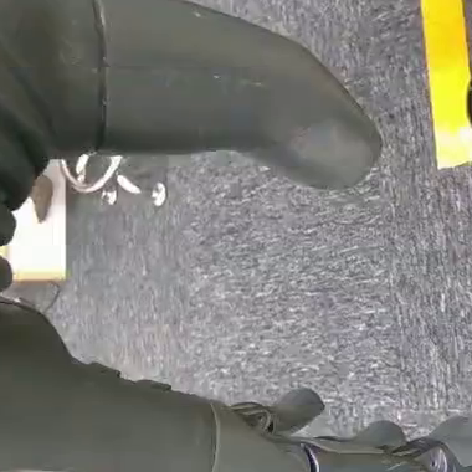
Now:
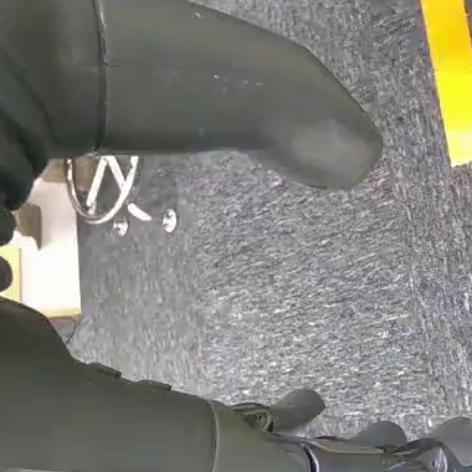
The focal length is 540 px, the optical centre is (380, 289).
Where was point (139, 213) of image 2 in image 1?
[129, 185]
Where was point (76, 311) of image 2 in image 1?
[60, 275]
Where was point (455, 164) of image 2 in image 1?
[441, 167]
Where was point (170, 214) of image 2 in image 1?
[160, 187]
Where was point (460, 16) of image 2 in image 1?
[457, 19]
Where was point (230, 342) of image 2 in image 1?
[212, 320]
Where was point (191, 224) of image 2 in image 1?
[180, 200]
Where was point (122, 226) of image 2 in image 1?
[111, 195]
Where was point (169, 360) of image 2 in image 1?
[151, 333]
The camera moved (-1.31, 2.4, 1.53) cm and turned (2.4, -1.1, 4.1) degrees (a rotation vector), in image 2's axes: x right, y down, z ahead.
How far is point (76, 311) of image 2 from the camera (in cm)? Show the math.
Same point in image 1: (60, 275)
Lens distortion: small
Without the rotation = (60, 275) rotated by (-2.4, 1.1, -4.1) degrees = (74, 320)
Shift in y = 320 − 311 = 9 px, too small to triangulate
Depth by eye ≈ 132.1 cm
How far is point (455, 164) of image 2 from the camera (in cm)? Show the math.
Same point in image 1: (441, 167)
Lens distortion: small
Without the rotation = (441, 167) rotated by (-2.4, 1.1, -4.1) degrees = (443, 186)
Shift in y = 186 − 164 = 22 px
Pixels from centre = 186 − 289 = -103 px
Depth = (focal length × move down − pixels from centre × move ahead) ÷ shift = (540 × 2.4 − (-103) × 1.53) ÷ 22 = (1296 − (-157.59)) ÷ 22 = 1453.59 ÷ 22 = 66.1 cm
